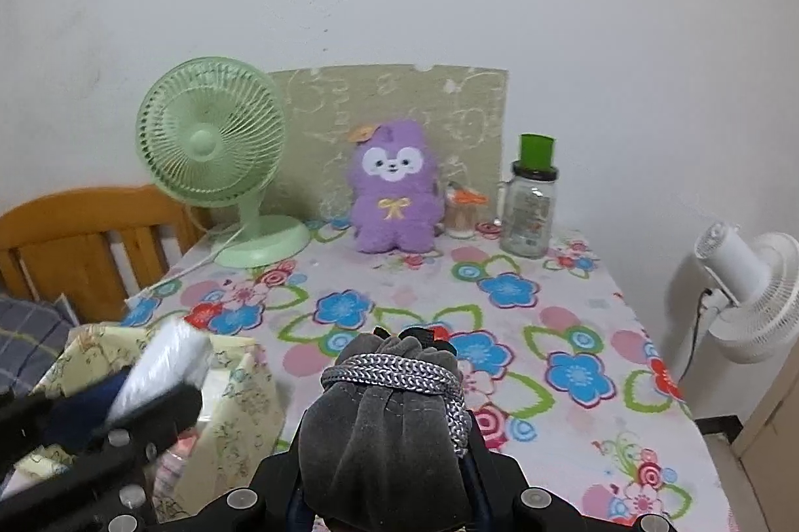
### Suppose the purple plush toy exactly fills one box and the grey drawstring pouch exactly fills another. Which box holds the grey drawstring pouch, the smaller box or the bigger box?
the smaller box

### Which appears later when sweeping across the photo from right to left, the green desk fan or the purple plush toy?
the green desk fan

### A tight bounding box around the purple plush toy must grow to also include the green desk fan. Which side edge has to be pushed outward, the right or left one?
left

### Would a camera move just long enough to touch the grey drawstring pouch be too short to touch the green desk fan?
yes

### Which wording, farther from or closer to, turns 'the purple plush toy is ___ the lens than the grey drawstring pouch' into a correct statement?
farther from

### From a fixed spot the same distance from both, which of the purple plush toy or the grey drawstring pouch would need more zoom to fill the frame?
the grey drawstring pouch

